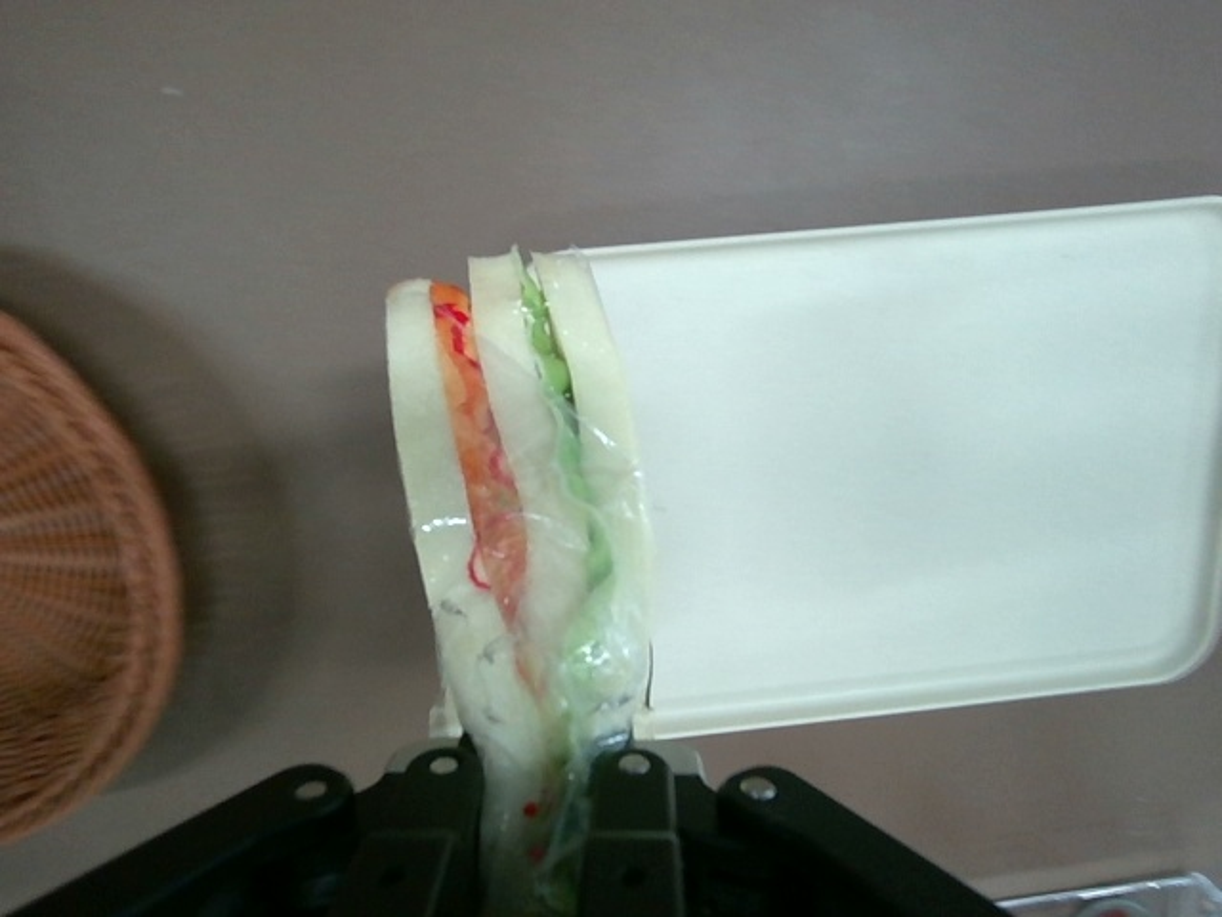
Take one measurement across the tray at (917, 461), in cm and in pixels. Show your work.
True span ~ 27.4 cm
Opposite edges: (904, 224), (944, 708)
Span in pixels = sqrt((944 - 904)**2 + (708 - 224)**2) = 486 px
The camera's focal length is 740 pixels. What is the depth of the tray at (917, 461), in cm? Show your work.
Distance = focal length * true span / span in pixels = 740 * 27.4 / 486 = 41.7 cm
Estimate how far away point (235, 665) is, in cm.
40.3
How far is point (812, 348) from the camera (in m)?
0.375
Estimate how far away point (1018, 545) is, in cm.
40.8
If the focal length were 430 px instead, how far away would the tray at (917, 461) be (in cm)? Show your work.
Distance = focal length * true span / span in pixels = 430 * 27.4 / 486 = 24.2 cm
